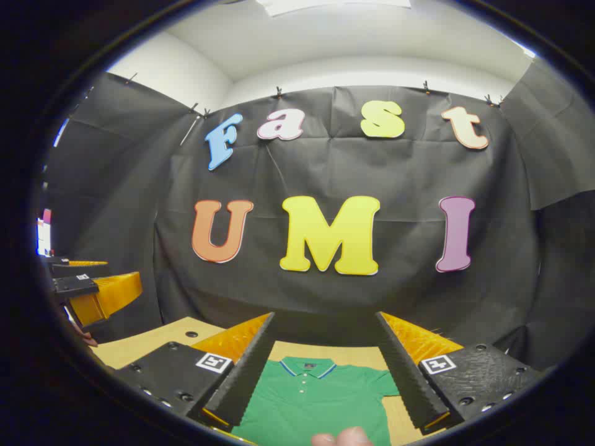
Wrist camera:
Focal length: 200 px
Q1. What's the distance from my viewpoint to the spot at 465,299, in inches? No need to be exact. Number only.
A1. 20

Q2. Can you estimate how far the spot at 207,103 is from the spot at 370,282, in inches? No need to be exact. Number only.
A2. 69

Q3. What's the distance from my viewpoint to the spot at 438,318, in inches? No need to be exact. Number only.
A3. 21

Q4. Which would the camera see as farther away: the spot at 207,103 or the spot at 365,248?
A4. spot at 207,103

Q5. Guess how far the spot at 359,240 is from the lens. [inches] No need to be exact. Number only.
A5. 26

Q6. What's the as-the-crow-flies distance from the spot at 465,299 to the spot at 365,248, in inches? No need to be exact. Number only.
A6. 20

Q7. The spot at 370,282 or the spot at 174,203: which one is farther away from the camera?
A7. spot at 174,203

